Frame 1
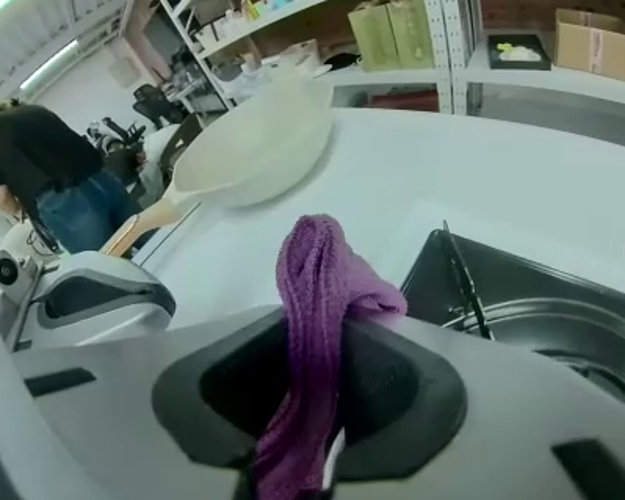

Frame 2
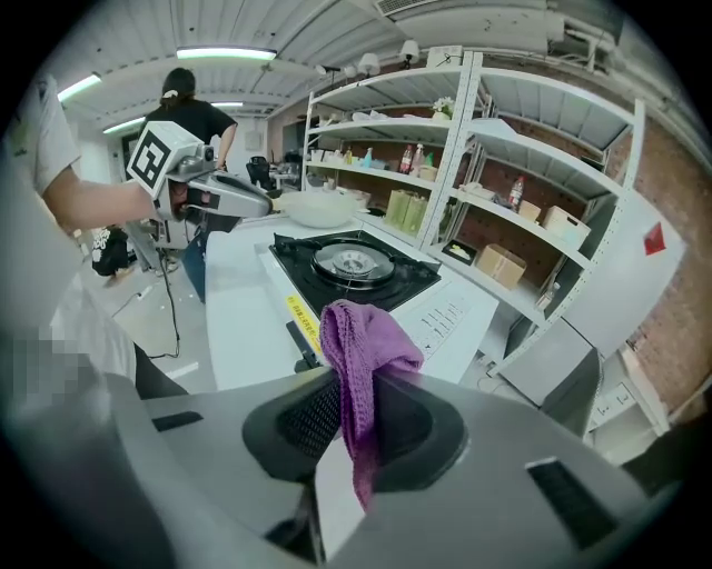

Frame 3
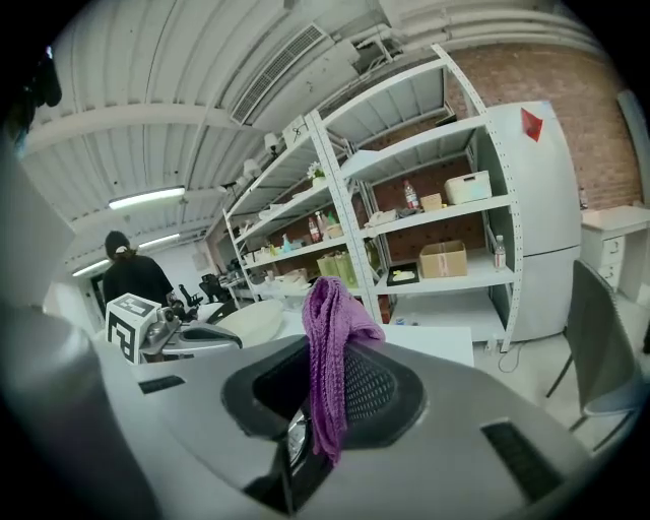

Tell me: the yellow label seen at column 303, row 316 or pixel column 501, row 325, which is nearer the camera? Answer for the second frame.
The yellow label seen at column 303, row 316.
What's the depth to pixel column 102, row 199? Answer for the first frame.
71.9 centimeters.
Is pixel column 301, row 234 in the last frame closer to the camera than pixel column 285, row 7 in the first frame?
No.
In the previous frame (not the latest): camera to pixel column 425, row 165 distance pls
97.1 centimeters.
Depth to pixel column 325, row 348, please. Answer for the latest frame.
9.0 centimeters.
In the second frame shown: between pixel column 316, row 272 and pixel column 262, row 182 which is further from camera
Pixel column 262, row 182.
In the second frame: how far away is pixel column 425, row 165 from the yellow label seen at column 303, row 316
128.2 centimeters.
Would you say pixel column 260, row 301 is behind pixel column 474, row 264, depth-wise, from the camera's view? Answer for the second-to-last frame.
No.
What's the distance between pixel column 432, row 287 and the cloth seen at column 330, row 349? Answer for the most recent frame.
100.7 centimeters.
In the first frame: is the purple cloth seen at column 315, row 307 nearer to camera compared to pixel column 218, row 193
Yes.
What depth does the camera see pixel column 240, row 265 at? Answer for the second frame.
35.0 centimeters.
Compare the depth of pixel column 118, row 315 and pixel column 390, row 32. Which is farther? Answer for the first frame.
Pixel column 390, row 32.
